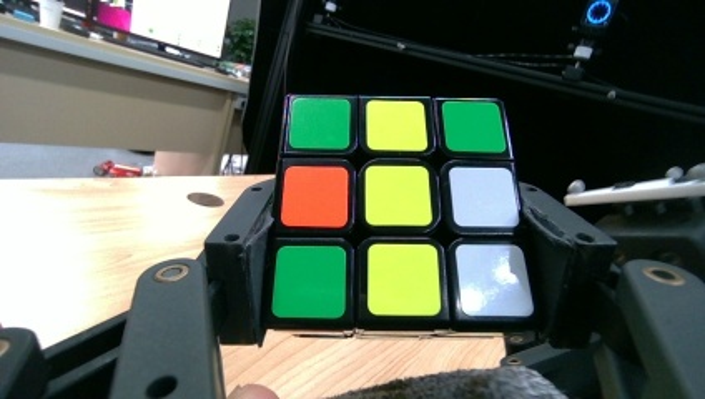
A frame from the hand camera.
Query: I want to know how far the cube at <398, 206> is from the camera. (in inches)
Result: 3.6 in
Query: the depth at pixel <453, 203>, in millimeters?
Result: 93 mm
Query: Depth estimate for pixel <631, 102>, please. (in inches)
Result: 38.2 in
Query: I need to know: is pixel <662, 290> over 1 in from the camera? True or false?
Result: true
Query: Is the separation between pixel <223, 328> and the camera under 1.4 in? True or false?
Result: false
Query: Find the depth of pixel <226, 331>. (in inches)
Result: 3.1 in
